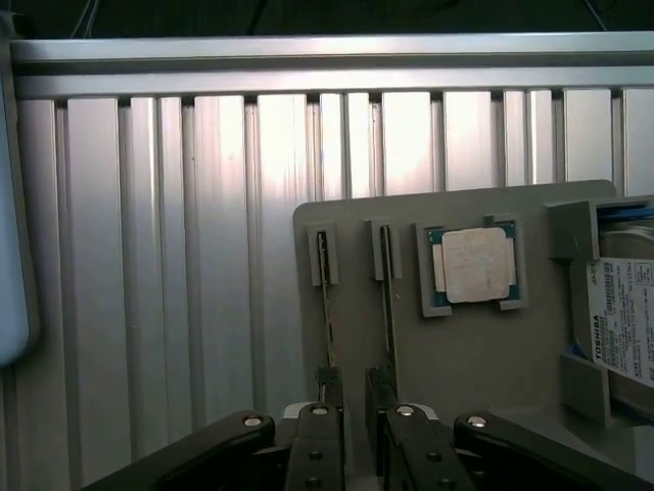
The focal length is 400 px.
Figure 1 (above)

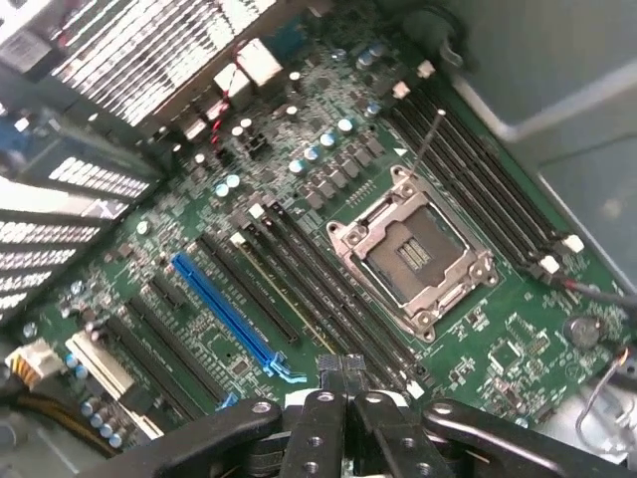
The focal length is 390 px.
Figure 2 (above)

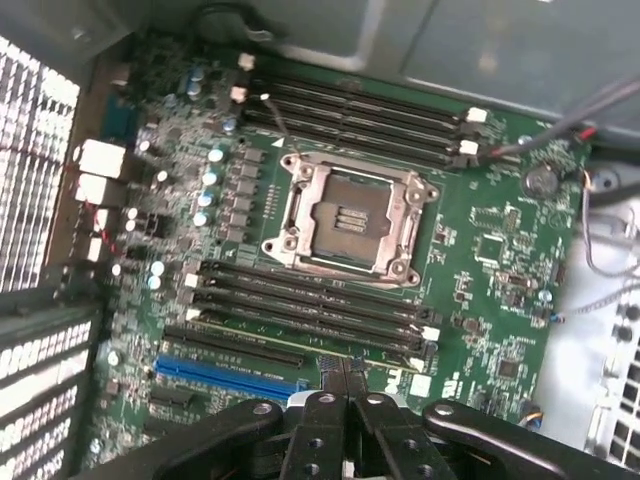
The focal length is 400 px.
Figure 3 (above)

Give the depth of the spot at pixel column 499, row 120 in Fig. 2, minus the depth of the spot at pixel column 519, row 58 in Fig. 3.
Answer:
52 mm
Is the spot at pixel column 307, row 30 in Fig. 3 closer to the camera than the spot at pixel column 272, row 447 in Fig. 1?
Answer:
no
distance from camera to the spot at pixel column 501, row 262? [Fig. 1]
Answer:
239 mm
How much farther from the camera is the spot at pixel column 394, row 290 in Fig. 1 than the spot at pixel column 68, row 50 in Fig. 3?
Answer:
56 mm
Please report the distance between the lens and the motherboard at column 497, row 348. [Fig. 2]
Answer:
264 mm
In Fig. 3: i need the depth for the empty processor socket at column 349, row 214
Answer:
257 mm
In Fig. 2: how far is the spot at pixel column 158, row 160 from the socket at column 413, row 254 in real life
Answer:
179 mm
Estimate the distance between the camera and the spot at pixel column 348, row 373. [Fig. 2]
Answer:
138 mm
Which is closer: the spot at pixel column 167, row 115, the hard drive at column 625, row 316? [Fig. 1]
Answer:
the hard drive at column 625, row 316
